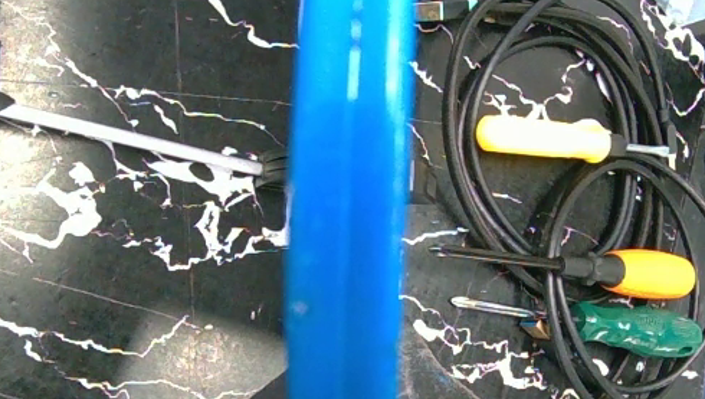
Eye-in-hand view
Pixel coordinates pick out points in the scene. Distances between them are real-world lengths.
Between the spot at (210,352) and the spot at (114,180), the distance is 0.071m.
In camera coordinates, the spot at (210,352) has a depth of 0.231m.
In camera coordinates, the spot at (253,127) has a depth of 0.250m.
The direct distance between the spot at (158,54) and the spot at (91,190) works out to 0.056m.
